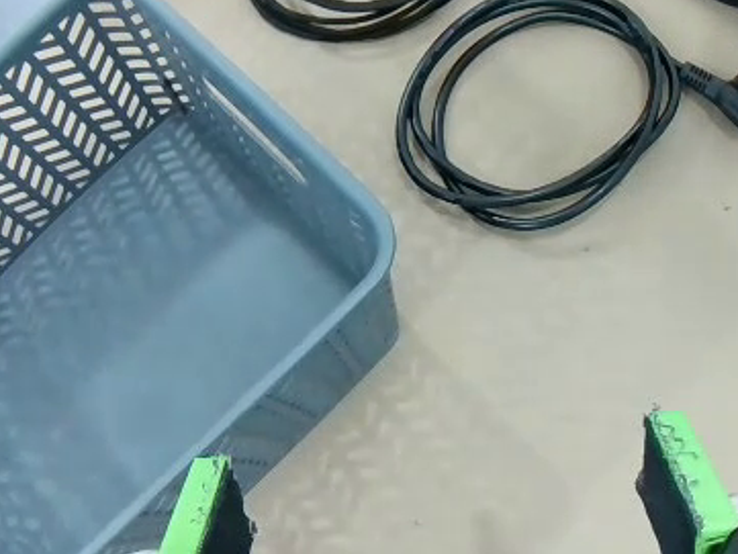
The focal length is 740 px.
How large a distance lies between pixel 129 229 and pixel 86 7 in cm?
13.9

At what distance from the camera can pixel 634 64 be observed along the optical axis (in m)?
0.41

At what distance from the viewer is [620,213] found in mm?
388

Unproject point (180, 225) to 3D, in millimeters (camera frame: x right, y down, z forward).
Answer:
(-111, -29, 427)

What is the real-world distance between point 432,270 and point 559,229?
7.2cm

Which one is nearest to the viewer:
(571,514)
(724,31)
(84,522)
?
(571,514)

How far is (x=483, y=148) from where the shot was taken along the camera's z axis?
410 mm

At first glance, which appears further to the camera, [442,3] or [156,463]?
[442,3]

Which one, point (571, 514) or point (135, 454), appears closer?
point (571, 514)

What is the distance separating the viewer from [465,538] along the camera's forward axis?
35.5 cm

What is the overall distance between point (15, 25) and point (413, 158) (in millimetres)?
1465

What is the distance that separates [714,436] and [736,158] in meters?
0.16

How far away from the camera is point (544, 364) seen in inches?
14.66

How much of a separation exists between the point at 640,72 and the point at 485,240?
142 mm

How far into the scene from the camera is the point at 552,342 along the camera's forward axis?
0.38 metres

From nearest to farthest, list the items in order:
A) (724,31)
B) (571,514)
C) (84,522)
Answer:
1. (571,514)
2. (84,522)
3. (724,31)

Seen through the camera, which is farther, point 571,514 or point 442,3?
point 442,3

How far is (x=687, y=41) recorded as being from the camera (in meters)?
0.41

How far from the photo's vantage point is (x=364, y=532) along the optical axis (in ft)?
1.19

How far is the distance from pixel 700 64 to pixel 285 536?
1.186 feet

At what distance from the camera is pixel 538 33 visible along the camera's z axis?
0.43 m

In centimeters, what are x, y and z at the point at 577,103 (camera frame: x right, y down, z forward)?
(12.0, -10.0, 40.9)

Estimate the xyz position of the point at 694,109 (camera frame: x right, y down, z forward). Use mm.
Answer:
(190, -97, 398)
